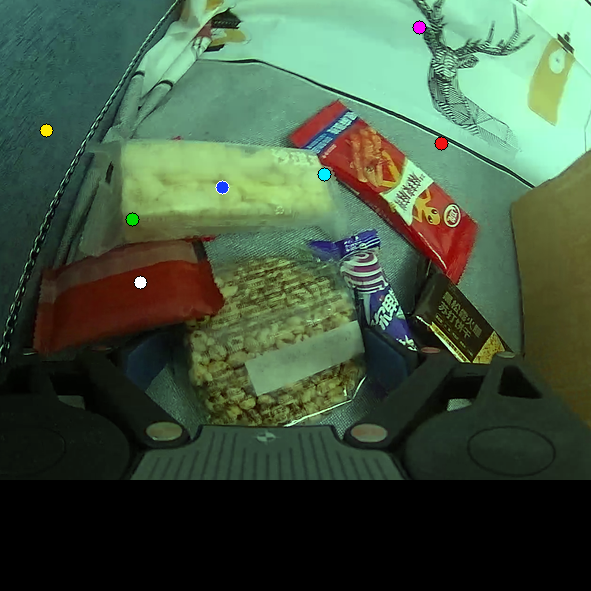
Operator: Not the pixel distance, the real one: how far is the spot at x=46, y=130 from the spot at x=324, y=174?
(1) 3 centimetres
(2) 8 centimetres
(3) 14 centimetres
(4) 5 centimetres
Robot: (3) 14 centimetres
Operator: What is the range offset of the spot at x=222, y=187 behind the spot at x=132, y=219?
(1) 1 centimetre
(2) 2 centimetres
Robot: (2) 2 centimetres
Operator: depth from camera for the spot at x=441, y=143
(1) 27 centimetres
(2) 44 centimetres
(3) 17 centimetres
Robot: (1) 27 centimetres
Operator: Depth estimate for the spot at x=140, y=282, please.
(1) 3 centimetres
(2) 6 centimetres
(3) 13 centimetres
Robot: (3) 13 centimetres
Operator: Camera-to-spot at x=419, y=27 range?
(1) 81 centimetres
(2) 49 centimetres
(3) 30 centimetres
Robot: (3) 30 centimetres
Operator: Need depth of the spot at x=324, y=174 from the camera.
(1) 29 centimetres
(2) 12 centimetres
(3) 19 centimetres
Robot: (3) 19 centimetres
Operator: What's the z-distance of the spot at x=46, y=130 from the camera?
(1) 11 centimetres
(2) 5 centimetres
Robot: (1) 11 centimetres
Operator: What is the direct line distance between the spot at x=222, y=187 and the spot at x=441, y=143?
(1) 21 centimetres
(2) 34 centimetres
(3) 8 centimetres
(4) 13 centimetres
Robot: (1) 21 centimetres
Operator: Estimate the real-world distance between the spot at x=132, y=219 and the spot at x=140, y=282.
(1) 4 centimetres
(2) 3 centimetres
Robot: (2) 3 centimetres
